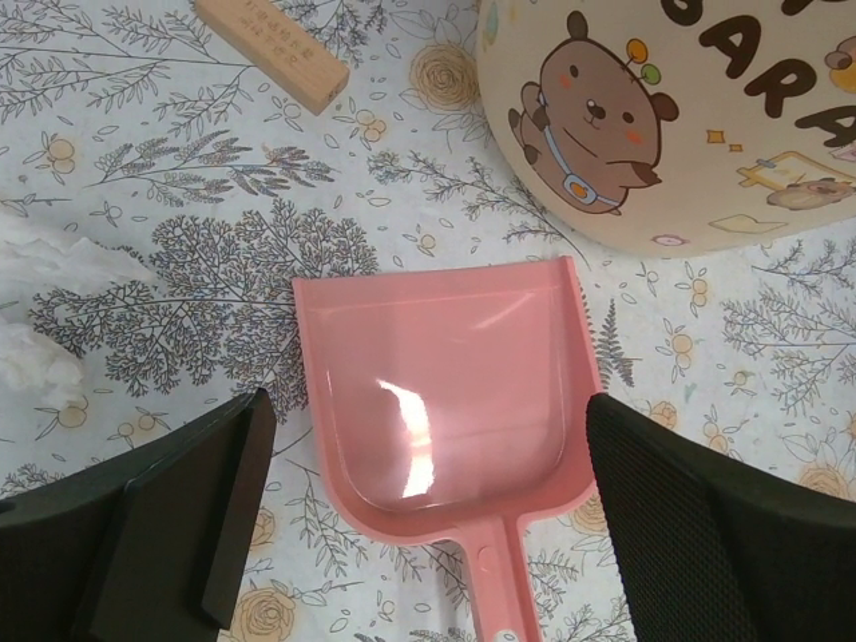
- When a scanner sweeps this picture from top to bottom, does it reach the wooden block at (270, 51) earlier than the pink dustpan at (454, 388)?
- yes
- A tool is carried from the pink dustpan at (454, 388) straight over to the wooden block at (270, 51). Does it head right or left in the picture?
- left
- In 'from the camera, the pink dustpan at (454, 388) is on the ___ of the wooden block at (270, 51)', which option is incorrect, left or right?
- left
